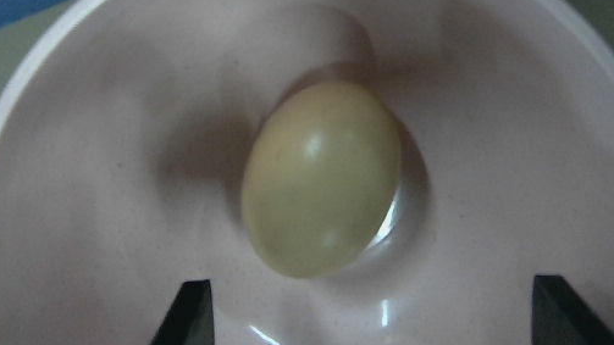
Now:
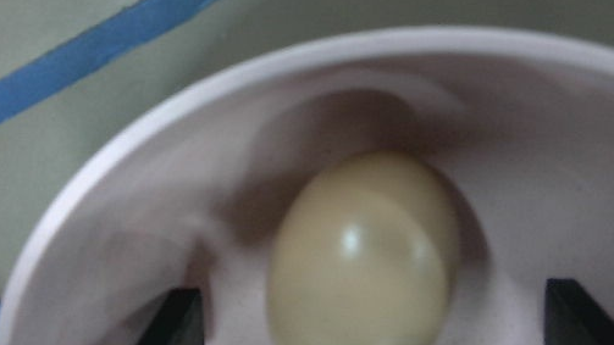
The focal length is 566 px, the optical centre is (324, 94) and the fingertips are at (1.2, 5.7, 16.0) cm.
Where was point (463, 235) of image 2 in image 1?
[404, 157]
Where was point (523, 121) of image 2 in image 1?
[455, 71]
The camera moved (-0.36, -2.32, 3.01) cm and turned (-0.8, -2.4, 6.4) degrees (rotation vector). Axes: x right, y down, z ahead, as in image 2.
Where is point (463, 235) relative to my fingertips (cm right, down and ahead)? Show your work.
Same point in image 1: (404, 157)
Lens distortion: small
Corrected for the turn = (404, 157) rotated by (0.8, 2.4, -6.4) degrees = (434, 139)
Parallax in y = 139 - 235 = -96 px
Pixels from centre = 139 - 94 = 45 px
Depth = (focal length * move down - pixels from centre * move ahead) / parallax = (566 * (-2.32) - 45 * 3.01) / (-96) = (-1313.12 - 135.45) / (-96) = -1448.57 / (-96) = 15.1 cm
Right of the camera = (x - centre x) * depth / focal length = (463 - 324) * 15.1 / 566 = 3.7 cm
Down from the camera = (y - centre y) * depth / focal length = (235 - 94) * 15.1 / 566 = 3.8 cm
From the fingertips = (right, down, depth) - fingertips = (3.7, 3.8, 15.1) - (1.2, 5.7, 16.0) = (2.5, -1.9, -0.9) cm
Between the fingers? no
